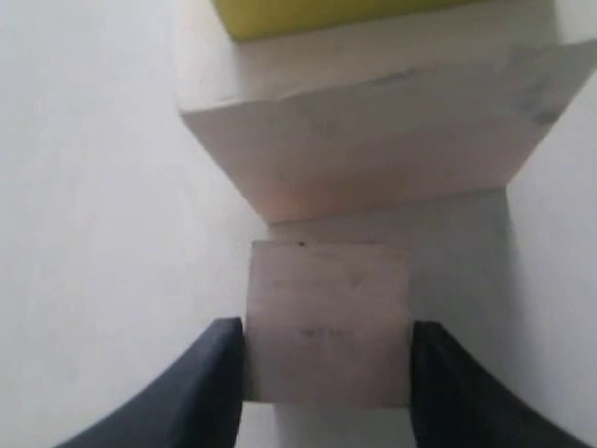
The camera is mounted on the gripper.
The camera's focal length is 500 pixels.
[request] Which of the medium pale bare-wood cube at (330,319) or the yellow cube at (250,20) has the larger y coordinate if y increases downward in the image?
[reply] the medium pale bare-wood cube
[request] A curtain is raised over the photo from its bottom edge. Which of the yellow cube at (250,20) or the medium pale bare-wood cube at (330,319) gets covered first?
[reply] the medium pale bare-wood cube
